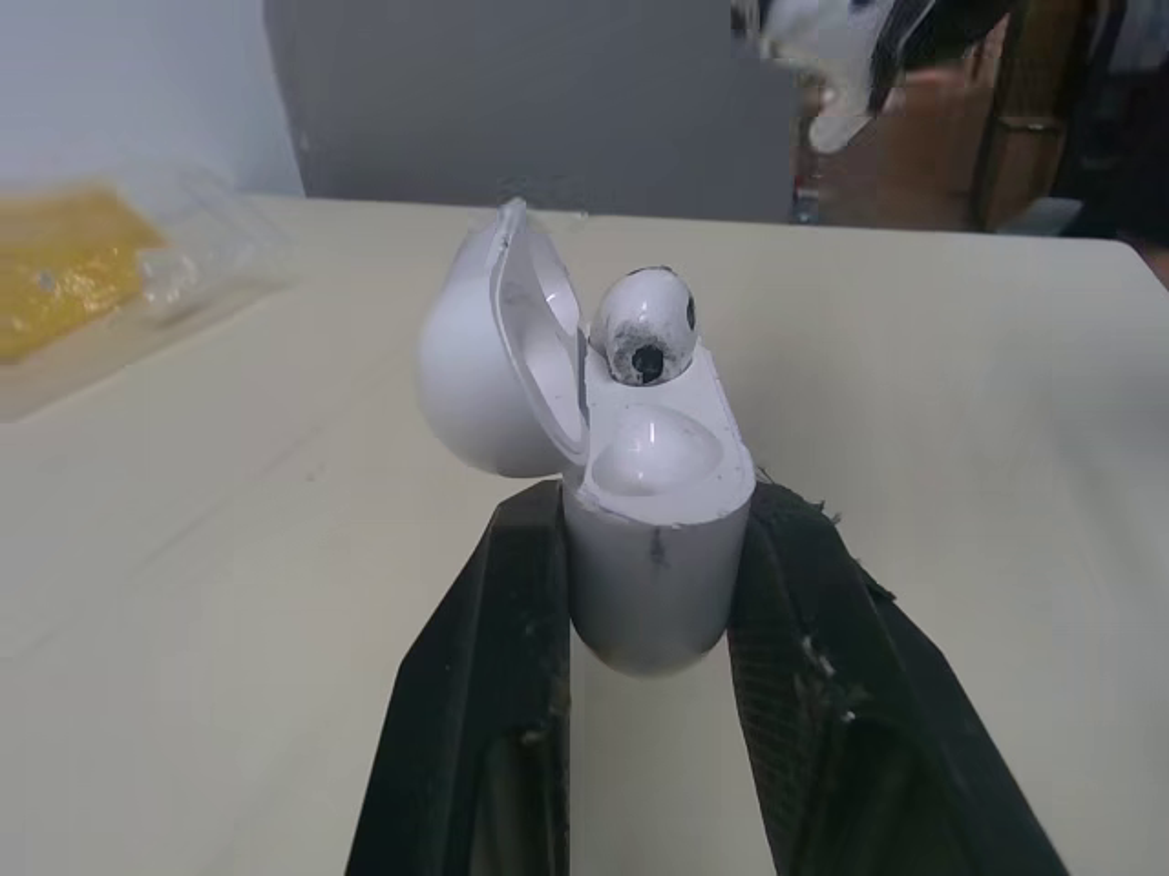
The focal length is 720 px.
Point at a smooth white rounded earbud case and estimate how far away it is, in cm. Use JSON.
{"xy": [525, 400], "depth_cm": 7.3}
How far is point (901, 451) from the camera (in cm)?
30.0
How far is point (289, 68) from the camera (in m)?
0.768
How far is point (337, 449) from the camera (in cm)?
32.1
